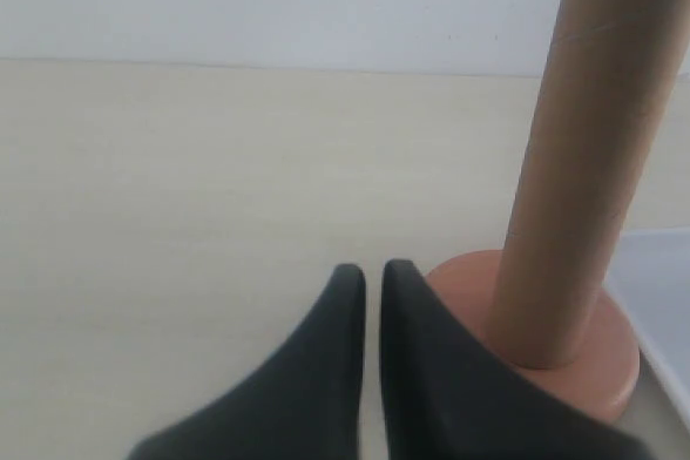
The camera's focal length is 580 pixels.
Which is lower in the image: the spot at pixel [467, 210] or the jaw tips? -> In the image, the jaw tips appear lower than the spot at pixel [467, 210].
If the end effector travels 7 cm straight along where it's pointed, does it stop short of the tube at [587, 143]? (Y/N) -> Y
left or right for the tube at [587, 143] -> Going by the photo, right.
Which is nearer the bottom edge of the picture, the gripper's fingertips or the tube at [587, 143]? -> The gripper's fingertips are closer to the bottom edge than the tube at [587, 143].
